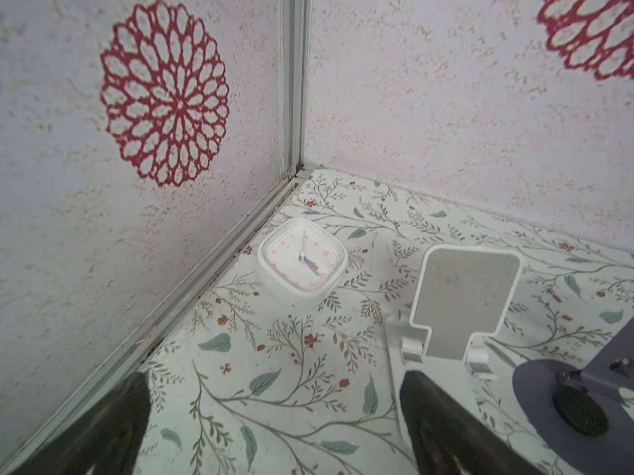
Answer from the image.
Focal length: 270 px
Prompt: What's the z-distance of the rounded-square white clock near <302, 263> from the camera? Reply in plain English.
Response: I'd estimate 29.4 centimeters.

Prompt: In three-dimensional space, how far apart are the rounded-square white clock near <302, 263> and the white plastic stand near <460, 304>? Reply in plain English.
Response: It's about 14.8 centimeters.

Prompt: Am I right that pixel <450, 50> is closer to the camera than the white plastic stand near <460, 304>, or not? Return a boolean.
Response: false

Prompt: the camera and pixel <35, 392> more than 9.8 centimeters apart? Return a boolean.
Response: true

